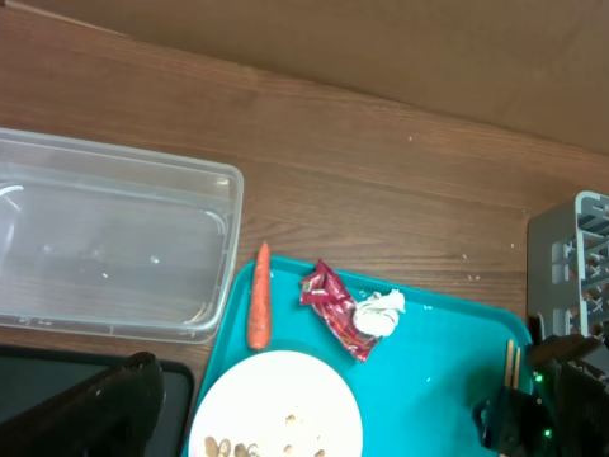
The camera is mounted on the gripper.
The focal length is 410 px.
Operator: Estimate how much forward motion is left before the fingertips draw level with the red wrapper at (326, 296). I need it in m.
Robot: 0.351 metres
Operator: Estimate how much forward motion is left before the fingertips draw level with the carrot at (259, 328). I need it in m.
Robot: 0.309 metres
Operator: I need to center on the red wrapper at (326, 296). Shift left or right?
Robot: left
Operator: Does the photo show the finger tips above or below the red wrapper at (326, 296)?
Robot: below
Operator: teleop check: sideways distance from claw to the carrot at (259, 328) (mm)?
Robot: 118 millimetres to the left
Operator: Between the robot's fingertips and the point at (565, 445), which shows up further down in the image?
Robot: the point at (565, 445)
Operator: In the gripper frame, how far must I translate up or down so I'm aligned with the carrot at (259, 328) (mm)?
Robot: 241 millimetres down
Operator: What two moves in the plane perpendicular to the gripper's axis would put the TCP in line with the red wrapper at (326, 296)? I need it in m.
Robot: 0.042 metres to the left and 0.225 metres down
